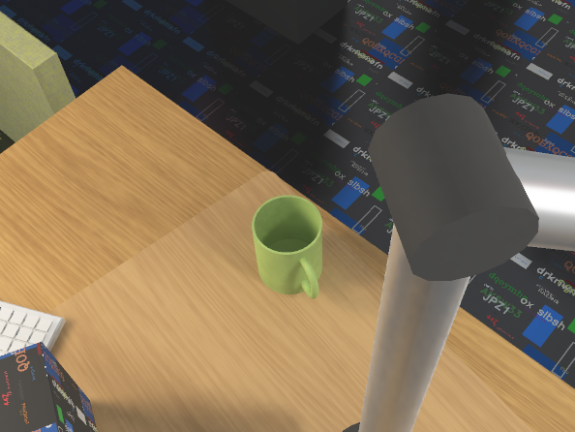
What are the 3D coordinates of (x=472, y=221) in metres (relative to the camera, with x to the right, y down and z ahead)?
(0.075, 0.002, 0.288)

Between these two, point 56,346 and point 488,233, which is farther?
point 56,346

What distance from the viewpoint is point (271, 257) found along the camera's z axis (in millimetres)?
878

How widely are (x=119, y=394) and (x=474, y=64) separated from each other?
185.0 cm

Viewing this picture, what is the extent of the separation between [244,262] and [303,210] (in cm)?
12.0

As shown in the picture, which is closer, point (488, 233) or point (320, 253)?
point (488, 233)

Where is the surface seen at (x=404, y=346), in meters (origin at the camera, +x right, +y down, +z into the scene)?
(0.069, 0.077, 0.423)

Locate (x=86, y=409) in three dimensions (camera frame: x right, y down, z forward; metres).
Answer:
(-0.236, 0.227, 0.843)

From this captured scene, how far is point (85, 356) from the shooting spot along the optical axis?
0.92m

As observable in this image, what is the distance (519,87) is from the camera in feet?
7.58

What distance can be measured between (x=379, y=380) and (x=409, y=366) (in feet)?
0.16

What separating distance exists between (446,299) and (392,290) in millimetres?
29

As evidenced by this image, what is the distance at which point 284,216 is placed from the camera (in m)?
0.95

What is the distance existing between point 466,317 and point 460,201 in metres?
0.67

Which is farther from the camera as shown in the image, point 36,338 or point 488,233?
point 36,338

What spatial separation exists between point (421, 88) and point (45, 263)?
161.1cm

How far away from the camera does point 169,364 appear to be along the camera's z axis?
90.5 cm

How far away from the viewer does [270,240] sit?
98.0cm

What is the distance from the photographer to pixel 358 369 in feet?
2.92

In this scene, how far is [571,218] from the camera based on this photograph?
317 mm

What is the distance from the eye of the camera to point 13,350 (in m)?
0.91
